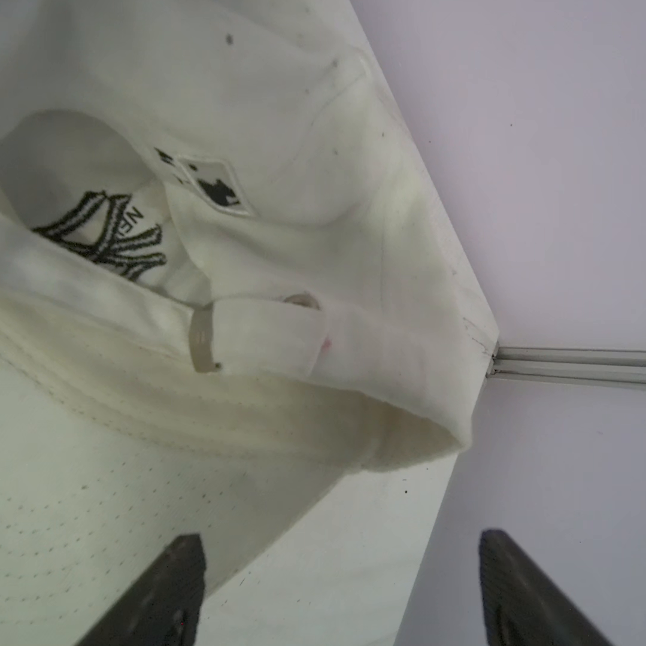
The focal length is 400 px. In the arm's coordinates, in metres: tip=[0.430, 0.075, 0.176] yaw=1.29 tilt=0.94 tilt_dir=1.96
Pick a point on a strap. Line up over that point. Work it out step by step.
Strap: pixel (49, 272)
Where the gripper would land: (110, 445)
Error right in the image ≈ -0.047 m
Error up in the image ≈ 0.063 m
Image right, in the arm's axes = (cos(yaw), sin(yaw)) = (cos(1.29), sin(1.29)) = (0.277, 0.961)
Image up, in the arm's axes = (-sin(yaw), cos(yaw)) = (-0.961, 0.277)
Move = error right × image right + error up × image up = -0.047 × (0.277, 0.961) + 0.063 × (-0.961, 0.277) = (-0.074, -0.028) m
Goal = tip + move = (0.430, 0.075) + (-0.074, -0.028) = (0.356, 0.047) m
Length of the move = √((-0.074)² + (-0.028)²) = 0.079 m
Lined up before moving (within 0.02 m)? 0.079 ≥ 0.02, so no
